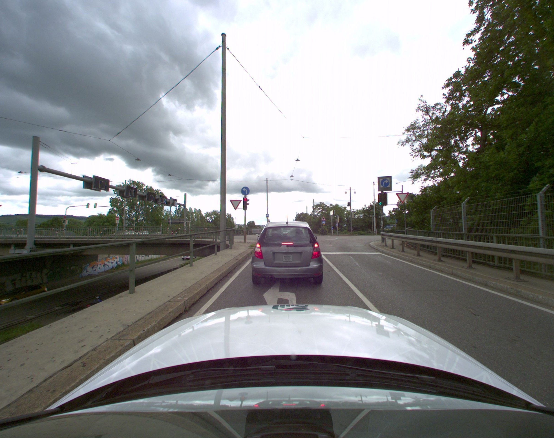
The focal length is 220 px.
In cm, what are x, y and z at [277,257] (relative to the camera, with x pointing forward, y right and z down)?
(526, 2, 91)

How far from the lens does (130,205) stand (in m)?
73.6

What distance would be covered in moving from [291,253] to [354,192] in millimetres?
26083

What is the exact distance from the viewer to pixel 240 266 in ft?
25.3

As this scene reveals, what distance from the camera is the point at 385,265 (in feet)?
24.9

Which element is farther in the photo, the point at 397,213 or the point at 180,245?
the point at 397,213

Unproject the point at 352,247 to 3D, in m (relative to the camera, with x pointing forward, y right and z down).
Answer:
(13.27, 4.61, 1.74)

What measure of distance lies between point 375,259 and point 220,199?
8073mm

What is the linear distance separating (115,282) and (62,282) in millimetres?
8870

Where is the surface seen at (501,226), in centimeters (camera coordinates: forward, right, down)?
(1082, 1158, 41)

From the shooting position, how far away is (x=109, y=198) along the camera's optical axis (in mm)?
73746

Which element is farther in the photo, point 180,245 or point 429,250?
point 180,245

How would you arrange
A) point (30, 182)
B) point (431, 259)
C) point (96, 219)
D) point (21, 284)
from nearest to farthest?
point (431, 259) → point (30, 182) → point (21, 284) → point (96, 219)

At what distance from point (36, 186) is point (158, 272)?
25716mm

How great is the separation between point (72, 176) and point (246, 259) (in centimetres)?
2107

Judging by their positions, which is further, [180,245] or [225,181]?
[180,245]

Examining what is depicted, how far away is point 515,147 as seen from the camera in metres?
8.11

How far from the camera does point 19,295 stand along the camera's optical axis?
24910mm

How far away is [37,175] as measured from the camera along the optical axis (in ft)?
58.4

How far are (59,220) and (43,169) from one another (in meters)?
44.5

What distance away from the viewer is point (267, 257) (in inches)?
203

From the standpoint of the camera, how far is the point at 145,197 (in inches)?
1207

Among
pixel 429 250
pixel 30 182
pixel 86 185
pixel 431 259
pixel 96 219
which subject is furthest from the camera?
pixel 96 219
